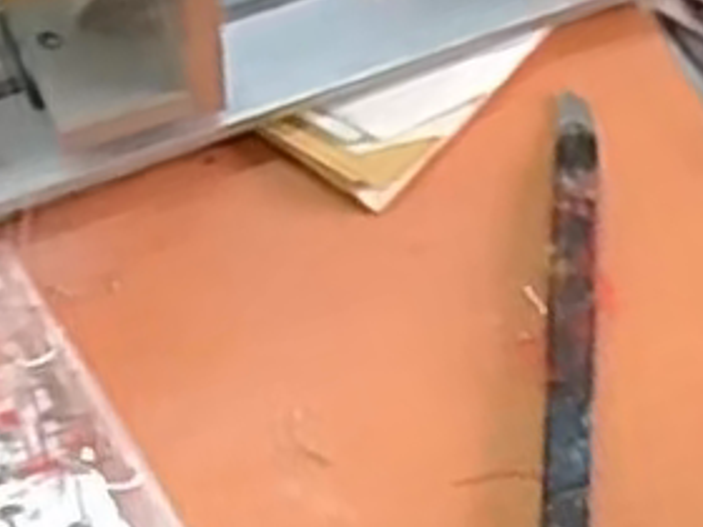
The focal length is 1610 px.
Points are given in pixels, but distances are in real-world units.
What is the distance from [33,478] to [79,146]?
0.083 meters

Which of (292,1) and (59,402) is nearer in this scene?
(59,402)

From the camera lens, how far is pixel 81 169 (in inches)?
16.34

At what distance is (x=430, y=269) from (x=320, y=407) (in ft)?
0.159

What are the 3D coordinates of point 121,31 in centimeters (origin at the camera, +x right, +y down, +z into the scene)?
(-5.9, -6.0, 41.0)

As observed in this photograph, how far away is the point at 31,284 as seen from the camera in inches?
16.11

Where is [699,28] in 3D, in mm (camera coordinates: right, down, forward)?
(100, -68, 463)

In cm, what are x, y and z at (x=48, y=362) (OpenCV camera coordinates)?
(-7.5, 2.5, 40.0)

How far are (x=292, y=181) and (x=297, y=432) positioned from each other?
7.3 cm

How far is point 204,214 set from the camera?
0.426 m

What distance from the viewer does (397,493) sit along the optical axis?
39.0 centimetres

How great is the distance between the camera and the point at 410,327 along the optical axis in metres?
0.411

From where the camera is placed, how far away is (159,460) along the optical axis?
15.28 inches

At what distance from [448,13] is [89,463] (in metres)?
0.158

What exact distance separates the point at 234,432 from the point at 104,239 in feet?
0.212

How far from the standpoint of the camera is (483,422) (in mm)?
400

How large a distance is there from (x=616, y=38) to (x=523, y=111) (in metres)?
0.040

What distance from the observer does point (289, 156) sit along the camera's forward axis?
433 mm

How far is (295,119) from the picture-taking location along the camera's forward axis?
434 mm

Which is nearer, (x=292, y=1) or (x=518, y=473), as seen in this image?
(x=518, y=473)
